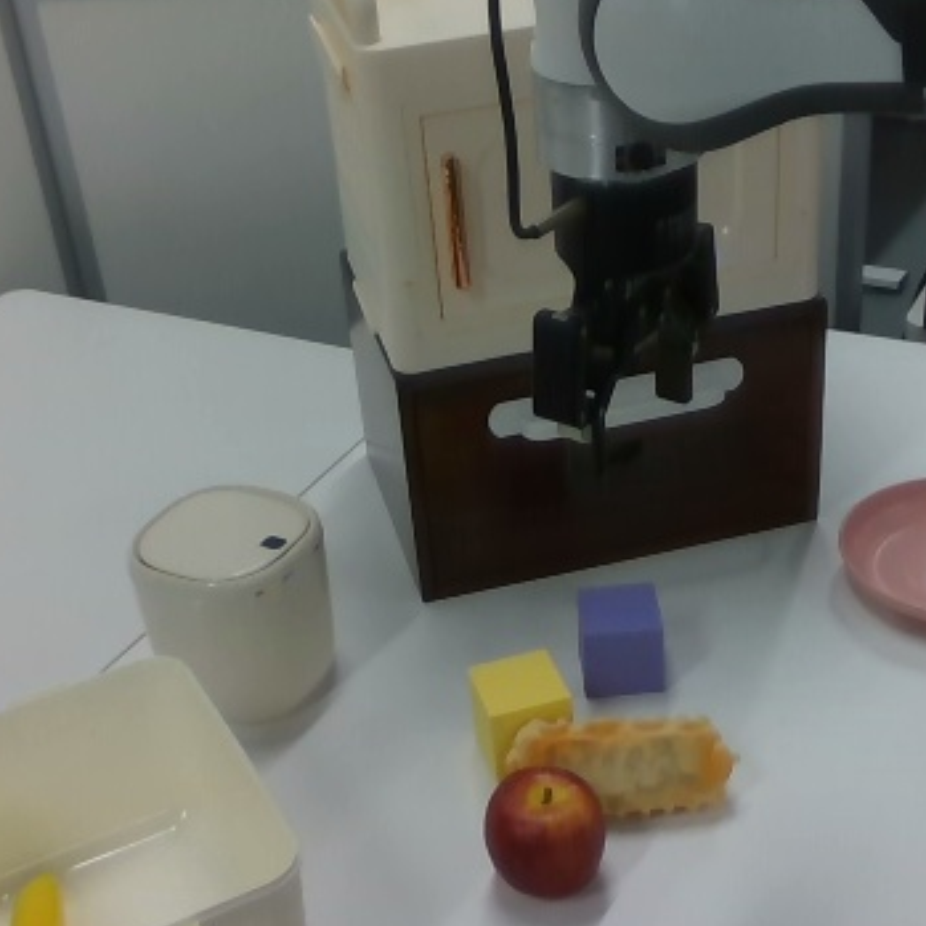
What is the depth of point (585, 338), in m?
0.82
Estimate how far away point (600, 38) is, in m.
0.65
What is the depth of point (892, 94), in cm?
61.5
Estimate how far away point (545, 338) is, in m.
0.83
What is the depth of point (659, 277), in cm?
86.6
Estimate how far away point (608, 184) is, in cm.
83.7
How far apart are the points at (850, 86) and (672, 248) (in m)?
0.21
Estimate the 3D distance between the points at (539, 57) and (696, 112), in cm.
15.5
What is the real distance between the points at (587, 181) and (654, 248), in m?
0.05
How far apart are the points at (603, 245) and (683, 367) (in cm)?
13.6
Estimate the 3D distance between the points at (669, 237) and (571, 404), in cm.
9.8
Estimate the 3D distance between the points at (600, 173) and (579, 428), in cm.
13.8
